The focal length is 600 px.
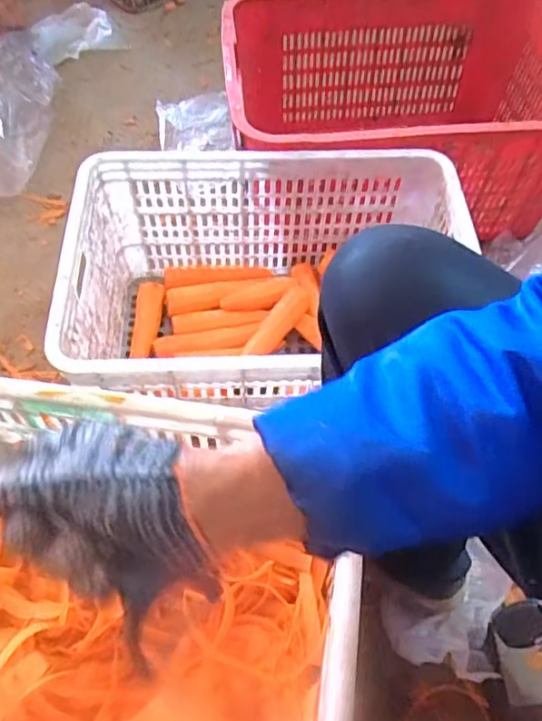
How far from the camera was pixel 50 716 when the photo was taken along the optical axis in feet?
1.782

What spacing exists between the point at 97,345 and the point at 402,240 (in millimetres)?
547

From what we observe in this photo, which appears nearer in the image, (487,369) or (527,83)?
(487,369)

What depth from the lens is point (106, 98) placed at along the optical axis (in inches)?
57.05

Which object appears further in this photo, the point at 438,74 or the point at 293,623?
the point at 438,74

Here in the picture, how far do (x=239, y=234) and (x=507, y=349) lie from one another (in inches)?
28.86

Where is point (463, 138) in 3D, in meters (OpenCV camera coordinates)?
(0.288, -0.333, 0.877)

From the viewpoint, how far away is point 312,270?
41.31 inches

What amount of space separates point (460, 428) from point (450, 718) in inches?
22.53

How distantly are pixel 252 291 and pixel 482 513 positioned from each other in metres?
0.715

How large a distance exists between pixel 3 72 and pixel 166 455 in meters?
1.308

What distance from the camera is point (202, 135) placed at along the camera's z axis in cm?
140.3

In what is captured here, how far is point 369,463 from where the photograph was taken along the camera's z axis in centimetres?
32.5

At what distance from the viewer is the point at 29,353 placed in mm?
1023

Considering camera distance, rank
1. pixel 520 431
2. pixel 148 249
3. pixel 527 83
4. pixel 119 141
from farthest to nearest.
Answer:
pixel 119 141
pixel 527 83
pixel 148 249
pixel 520 431

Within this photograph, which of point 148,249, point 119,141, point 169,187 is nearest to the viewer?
point 169,187

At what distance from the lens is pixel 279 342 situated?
0.995 meters

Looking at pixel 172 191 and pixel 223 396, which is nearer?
pixel 223 396

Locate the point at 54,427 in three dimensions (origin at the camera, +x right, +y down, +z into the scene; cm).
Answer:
(-23.4, 7.2, 65.2)

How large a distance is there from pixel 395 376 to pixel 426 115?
1204 mm

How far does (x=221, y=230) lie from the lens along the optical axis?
994 millimetres

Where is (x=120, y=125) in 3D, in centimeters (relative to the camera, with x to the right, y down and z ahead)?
(-35.8, -55.9, 139.3)

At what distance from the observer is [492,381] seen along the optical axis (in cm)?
32.9
